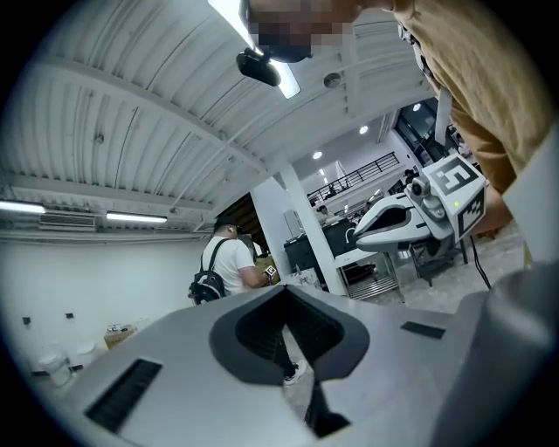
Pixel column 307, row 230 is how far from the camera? ~2.01 meters
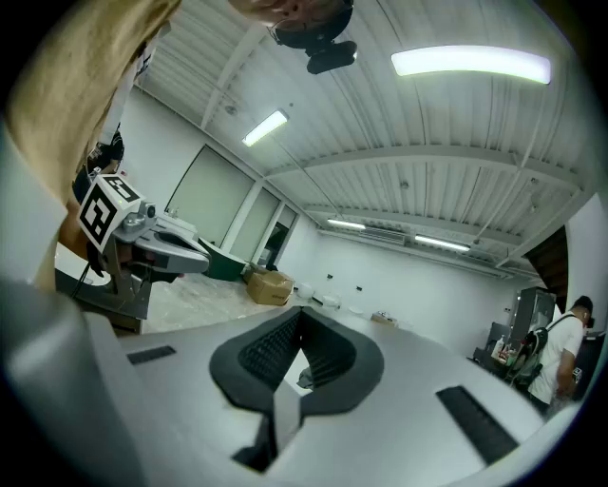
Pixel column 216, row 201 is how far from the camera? ~3.07 meters
